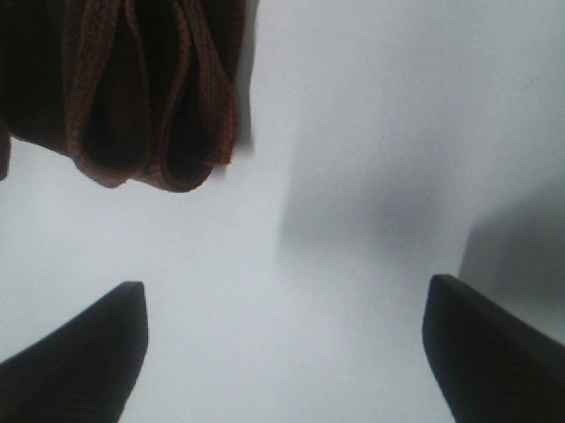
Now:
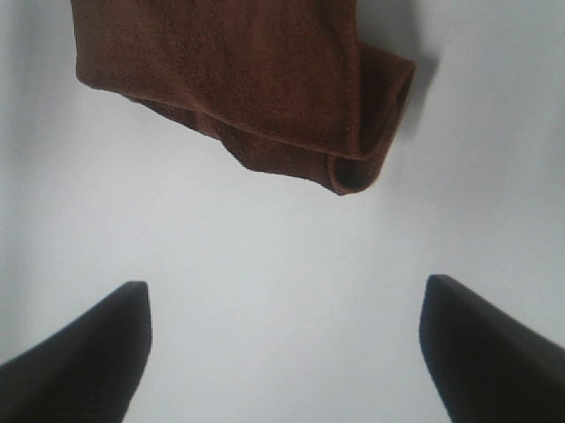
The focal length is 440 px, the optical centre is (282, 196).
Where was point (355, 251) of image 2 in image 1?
[256, 352]
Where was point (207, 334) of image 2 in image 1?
out of view
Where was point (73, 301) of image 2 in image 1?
out of view
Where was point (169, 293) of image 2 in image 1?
hidden
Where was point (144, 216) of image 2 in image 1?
[28, 275]
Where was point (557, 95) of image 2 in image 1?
[515, 170]
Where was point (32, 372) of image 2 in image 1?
on the gripper
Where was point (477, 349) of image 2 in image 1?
on the gripper
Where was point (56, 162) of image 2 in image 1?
out of view
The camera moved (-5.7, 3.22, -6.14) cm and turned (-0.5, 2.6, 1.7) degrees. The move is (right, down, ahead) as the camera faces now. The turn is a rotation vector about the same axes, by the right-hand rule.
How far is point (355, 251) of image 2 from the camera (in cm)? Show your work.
In image 1: (256, 352)
Lens distortion: small
Without the rotation = (256, 352) rotated by (0.5, -2.6, -1.7) degrees = (241, 349)
Shift in x = 241 - 355 = -114 px
Pixels from centre = 241 - 282 = -41 px
Depth = (focal length × move right - pixels from centre × move ahead) / shift = (440 × (-5.7) - (-41) × (-6.14)) / (-114) = (-2508 - 251.74) / (-114) = -2759.74 / (-114) = 24.2 cm
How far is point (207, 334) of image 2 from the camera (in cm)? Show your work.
In image 1: out of view, so can't triangulate
Depth by eye ≈ 30.0 cm
